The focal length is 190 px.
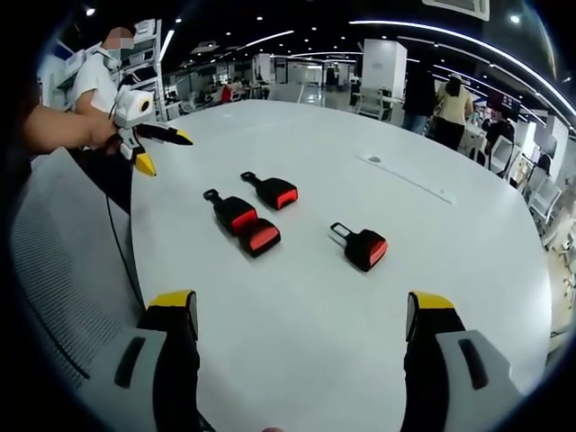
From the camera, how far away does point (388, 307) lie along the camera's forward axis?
0.20 meters

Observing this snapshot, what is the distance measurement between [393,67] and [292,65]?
3789 millimetres

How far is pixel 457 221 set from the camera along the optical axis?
1.071 feet

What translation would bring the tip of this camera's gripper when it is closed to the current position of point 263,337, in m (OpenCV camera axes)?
(-0.037, 0.070, 0.048)

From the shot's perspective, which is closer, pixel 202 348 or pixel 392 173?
pixel 202 348

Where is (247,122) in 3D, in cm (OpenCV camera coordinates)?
(-23.2, -45.6, 85.0)

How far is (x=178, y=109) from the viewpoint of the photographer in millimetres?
3396

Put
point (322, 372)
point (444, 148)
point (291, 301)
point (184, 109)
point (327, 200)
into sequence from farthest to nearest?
point (184, 109)
point (444, 148)
point (327, 200)
point (291, 301)
point (322, 372)

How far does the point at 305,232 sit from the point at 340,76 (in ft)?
21.90

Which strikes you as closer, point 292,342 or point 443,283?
point 292,342

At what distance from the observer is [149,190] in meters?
0.40

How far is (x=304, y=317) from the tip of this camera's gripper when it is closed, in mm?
88

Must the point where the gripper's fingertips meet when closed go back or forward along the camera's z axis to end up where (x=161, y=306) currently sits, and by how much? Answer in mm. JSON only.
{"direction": "back", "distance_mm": 65}

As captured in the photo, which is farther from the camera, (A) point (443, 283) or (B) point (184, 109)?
(B) point (184, 109)

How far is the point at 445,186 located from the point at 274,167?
0.52m

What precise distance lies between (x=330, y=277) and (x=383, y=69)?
4.91 metres

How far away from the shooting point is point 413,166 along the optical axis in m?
0.53

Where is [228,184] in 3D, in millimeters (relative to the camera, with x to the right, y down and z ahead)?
(-148, -67, 409)

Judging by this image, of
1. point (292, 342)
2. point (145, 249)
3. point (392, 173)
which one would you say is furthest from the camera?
point (392, 173)

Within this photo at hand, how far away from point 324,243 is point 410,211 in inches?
8.59

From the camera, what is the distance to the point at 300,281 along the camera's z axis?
232 millimetres

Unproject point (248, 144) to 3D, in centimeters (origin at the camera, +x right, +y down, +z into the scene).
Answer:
(-15.2, -23.7, 60.1)

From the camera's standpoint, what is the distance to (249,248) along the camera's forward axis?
0.825 ft

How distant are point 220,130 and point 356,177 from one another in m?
0.66

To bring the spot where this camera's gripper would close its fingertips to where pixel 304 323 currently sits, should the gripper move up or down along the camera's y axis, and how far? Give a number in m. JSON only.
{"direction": "down", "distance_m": 0.059}

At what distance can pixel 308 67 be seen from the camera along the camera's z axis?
5.17m

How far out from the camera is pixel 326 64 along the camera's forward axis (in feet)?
16.63
